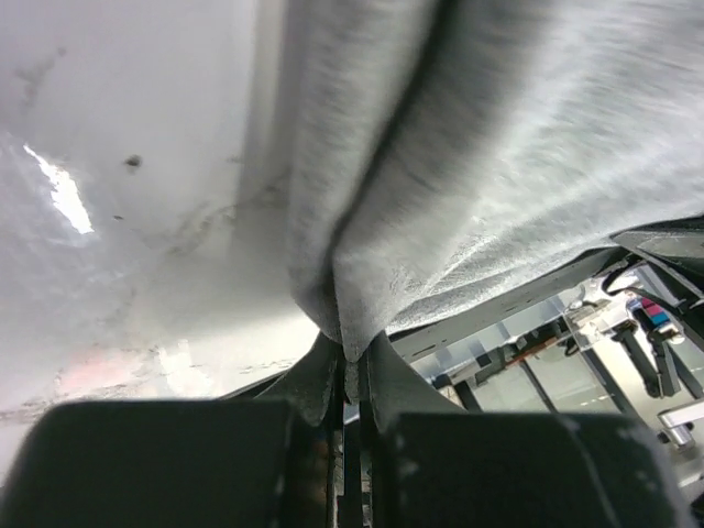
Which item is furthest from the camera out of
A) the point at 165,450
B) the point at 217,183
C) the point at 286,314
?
the point at 286,314

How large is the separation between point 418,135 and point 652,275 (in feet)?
1.652

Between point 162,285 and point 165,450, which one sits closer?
point 165,450

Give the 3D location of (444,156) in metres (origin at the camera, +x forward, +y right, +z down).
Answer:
(0.081, 0.016, -0.021)

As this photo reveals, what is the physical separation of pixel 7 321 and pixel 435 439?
8.5 centimetres

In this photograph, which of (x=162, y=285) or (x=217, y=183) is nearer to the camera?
(x=217, y=183)

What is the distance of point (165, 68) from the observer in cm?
5.1

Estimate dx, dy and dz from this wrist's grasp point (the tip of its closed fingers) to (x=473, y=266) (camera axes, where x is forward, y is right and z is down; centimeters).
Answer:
(0.5, 4.3, -1.8)

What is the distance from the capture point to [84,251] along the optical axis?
7.2 cm

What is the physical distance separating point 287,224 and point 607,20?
70 millimetres

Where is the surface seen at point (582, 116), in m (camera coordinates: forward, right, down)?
(0.096, 0.050, -0.034)

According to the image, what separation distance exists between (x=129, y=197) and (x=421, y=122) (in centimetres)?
5.1

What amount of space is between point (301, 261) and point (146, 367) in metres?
0.067

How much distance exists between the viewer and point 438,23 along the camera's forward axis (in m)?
0.063

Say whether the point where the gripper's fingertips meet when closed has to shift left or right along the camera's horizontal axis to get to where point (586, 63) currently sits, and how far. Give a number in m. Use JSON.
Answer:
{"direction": "right", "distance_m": 0.044}

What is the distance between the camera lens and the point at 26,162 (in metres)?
0.053

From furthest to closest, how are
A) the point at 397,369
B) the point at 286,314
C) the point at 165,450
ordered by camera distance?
the point at 286,314, the point at 397,369, the point at 165,450

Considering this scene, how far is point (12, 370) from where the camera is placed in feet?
0.312

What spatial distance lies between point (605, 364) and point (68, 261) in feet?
11.010

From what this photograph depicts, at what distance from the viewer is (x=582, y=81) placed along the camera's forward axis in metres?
0.085

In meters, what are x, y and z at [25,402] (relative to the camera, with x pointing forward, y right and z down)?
(0.113, -0.088, 0.036)

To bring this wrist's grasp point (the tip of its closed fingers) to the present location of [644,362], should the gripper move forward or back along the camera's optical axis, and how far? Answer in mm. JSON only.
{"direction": "forward", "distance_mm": 1147}

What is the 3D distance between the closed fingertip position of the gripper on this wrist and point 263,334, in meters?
0.034

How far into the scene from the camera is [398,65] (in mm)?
66

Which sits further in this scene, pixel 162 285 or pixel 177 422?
pixel 162 285

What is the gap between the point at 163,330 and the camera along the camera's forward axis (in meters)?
0.114

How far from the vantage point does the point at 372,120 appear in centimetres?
7.2
